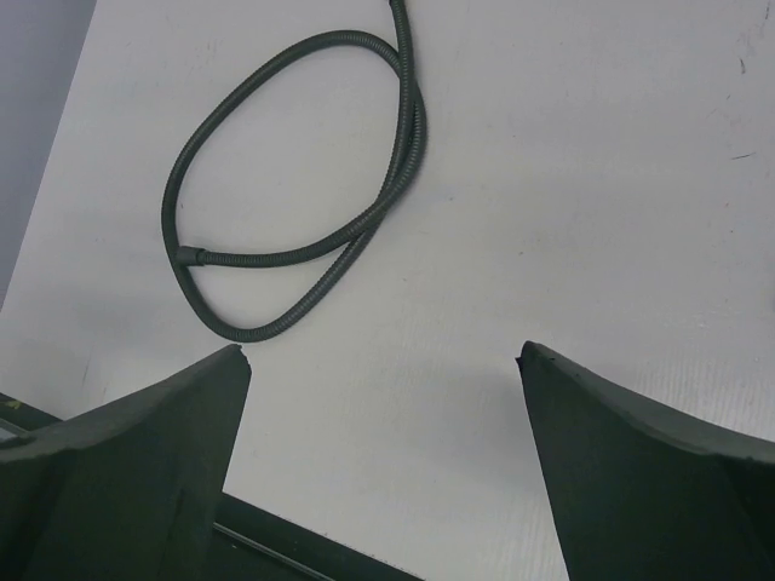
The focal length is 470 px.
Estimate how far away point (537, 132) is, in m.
0.38
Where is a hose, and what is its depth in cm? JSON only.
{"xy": [406, 145], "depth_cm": 41.3}
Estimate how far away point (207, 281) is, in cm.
49.7
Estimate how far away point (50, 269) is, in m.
0.62
